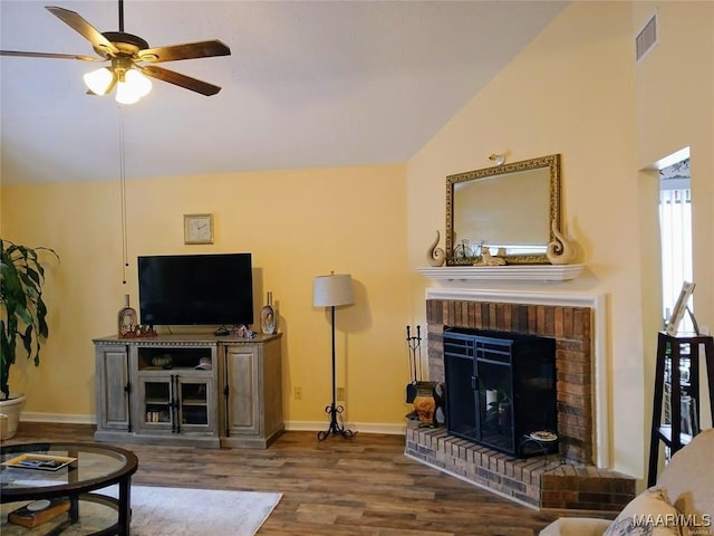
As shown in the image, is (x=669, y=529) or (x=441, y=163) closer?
(x=669, y=529)

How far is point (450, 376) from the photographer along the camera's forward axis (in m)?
3.91

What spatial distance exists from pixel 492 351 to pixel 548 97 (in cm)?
180

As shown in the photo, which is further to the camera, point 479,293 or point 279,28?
point 479,293

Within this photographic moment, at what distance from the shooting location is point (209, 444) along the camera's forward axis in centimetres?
425

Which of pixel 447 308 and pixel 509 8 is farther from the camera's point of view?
pixel 447 308

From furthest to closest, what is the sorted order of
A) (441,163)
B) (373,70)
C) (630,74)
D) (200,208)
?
(200,208), (441,163), (373,70), (630,74)

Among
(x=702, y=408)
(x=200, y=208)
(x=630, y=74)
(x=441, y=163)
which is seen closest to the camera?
(x=702, y=408)

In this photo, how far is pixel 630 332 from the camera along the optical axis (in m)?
3.02

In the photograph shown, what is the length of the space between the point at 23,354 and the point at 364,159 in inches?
164

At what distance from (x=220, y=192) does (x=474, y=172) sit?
250 cm

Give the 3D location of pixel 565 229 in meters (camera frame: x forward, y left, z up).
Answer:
(3.30, -1.40, 0.26)

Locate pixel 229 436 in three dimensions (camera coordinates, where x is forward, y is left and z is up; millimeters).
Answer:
(4285, 1114, -1465)

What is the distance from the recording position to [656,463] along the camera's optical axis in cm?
240

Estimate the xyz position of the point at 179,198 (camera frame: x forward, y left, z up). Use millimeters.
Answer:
(4938, 1789, 701)

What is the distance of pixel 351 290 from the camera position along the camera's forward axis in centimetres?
437

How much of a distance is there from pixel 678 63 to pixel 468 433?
270 centimetres

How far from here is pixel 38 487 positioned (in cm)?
244

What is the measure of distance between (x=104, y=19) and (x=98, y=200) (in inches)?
93.7

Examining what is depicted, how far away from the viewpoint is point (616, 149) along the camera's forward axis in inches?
121

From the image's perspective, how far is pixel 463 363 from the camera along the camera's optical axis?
12.5 ft

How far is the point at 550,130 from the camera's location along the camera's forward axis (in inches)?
133

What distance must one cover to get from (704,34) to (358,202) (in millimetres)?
2904
